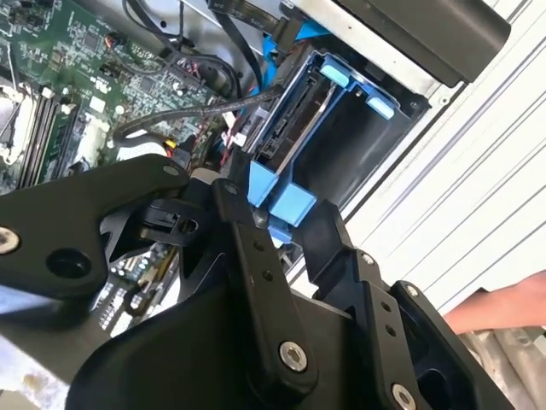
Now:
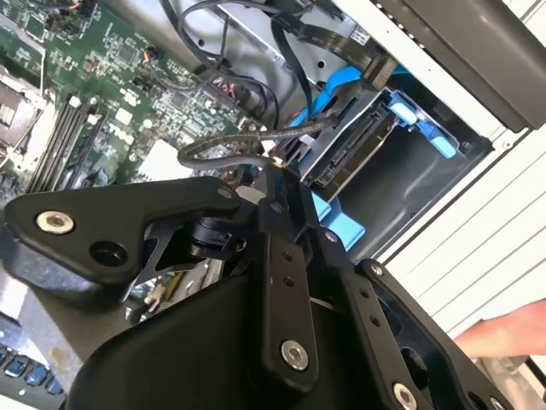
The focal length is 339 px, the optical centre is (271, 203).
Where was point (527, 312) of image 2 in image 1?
[532, 281]
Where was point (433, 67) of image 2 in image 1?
[354, 25]
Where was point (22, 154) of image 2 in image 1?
[8, 147]
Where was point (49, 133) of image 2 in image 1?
[30, 125]
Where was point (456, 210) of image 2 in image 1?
[440, 178]
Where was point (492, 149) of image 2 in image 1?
[429, 106]
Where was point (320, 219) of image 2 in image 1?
[268, 192]
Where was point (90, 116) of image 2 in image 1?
[63, 106]
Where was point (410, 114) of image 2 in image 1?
[341, 76]
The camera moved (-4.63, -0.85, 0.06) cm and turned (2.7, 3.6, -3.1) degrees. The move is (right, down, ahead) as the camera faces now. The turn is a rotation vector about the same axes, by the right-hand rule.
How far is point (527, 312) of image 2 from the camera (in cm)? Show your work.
Match in image 1: (532, 281)
Lens distortion: small
Without the rotation = (532, 281) rotated by (-2.7, -3.6, 3.1) degrees = (498, 307)
Shift in x = 498 - 527 = -29 px
Pixels from centre = 498 - 271 = 227 px
Depth = (focal length * move right - pixels from centre * move ahead) / shift = (339 * (-4.63) - 227 * 0.06) / (-29) = (-1569.57 - 13.62) / (-29) = -1583.19 / (-29) = 54.6 cm
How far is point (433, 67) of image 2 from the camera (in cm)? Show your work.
Match in image 1: (354, 25)
Lens distortion: small
Without the rotation = (354, 25) rotated by (-2.7, -3.6, 3.1) degrees = (339, 51)
Shift in x = 339 - 433 = -94 px
Pixels from centre = 339 - 271 = 68 px
Depth = (focal length * move right - pixels from centre * move ahead) / shift = (339 * (-4.63) - 68 * 0.06) / (-94) = (-1569.57 - 4.08) / (-94) = -1573.65 / (-94) = 16.7 cm
